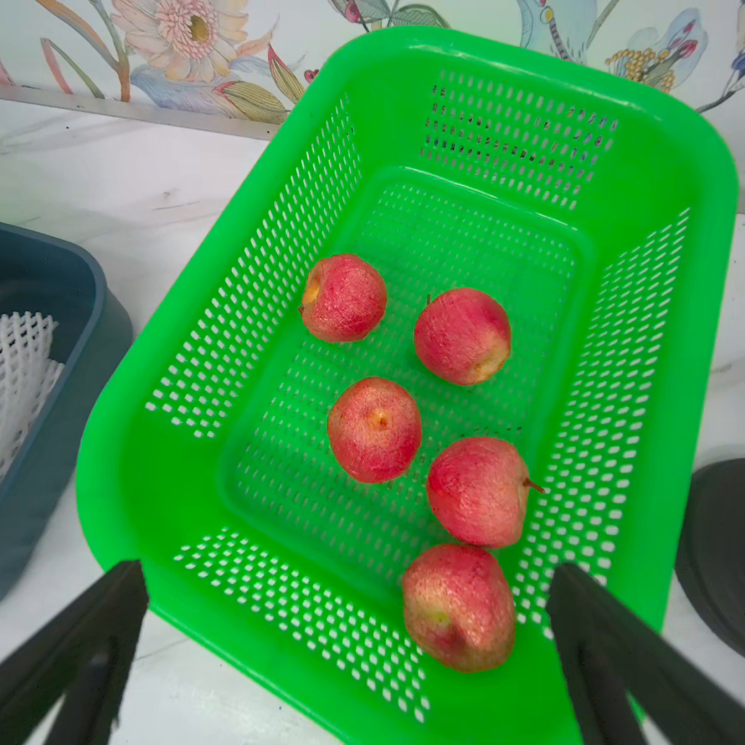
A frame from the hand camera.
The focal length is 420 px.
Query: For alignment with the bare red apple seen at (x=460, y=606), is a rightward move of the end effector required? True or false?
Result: true
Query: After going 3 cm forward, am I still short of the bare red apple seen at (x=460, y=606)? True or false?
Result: true
